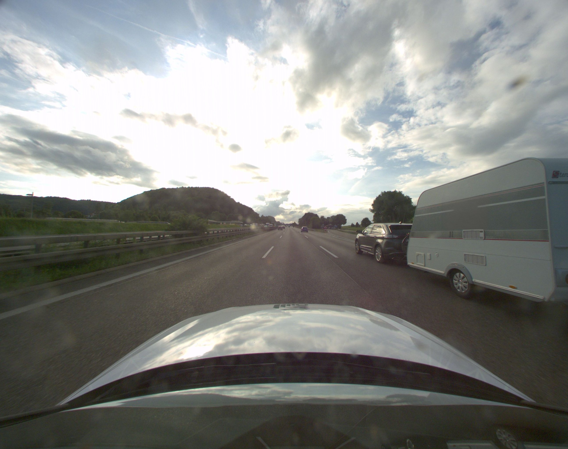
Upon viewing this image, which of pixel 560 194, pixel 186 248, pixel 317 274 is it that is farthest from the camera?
pixel 186 248

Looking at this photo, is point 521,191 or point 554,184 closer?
point 554,184

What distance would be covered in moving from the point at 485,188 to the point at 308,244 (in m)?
13.5

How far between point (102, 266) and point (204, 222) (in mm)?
9087

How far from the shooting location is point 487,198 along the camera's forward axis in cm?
380

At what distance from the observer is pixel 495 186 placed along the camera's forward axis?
12.0ft

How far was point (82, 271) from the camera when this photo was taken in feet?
21.2

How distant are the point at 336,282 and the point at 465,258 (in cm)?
280

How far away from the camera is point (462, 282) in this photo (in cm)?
436

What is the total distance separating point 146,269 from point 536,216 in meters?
10.0

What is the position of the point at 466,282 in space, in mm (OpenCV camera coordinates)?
(3590, 1173, 4267)

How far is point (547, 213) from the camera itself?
285 centimetres

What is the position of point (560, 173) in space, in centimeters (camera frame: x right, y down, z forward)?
(355, -63, 277)

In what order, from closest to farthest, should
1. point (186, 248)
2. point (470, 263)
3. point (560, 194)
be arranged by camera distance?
point (560, 194), point (470, 263), point (186, 248)

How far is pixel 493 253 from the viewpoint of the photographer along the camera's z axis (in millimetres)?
3707

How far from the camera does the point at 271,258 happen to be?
1018cm

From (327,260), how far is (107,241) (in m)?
8.31

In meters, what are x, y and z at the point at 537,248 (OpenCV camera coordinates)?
(3.56, 0.35, 3.04)

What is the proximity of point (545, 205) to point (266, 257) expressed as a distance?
29.3ft

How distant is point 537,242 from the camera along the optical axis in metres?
3.04

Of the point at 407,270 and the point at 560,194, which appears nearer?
the point at 560,194

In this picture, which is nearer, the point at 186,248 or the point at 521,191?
the point at 521,191

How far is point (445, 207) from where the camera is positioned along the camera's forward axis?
15.5 feet
